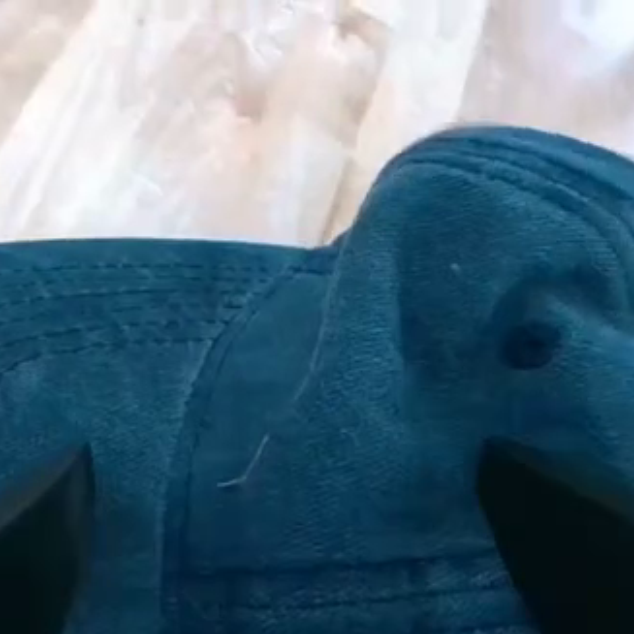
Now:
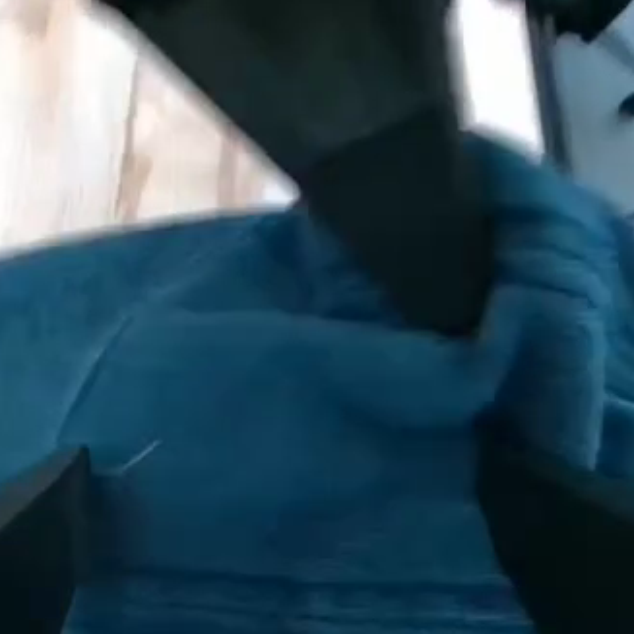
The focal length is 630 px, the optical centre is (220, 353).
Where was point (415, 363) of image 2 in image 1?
moved
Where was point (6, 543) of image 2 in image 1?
on the gripper
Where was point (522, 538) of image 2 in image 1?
on the gripper
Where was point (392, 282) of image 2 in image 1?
moved
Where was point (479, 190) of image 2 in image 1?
moved
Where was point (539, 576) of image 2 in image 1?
on the gripper
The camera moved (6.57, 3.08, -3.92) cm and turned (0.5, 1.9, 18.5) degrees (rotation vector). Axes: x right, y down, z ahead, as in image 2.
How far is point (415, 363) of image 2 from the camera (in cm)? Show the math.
Same point in image 1: it moved, so can't triangulate
Estimated depth: about 10.7 cm
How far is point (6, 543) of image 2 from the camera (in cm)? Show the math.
Same point in image 1: it moves with the camera, so can't triangulate
Estimated depth: about 7.5 cm
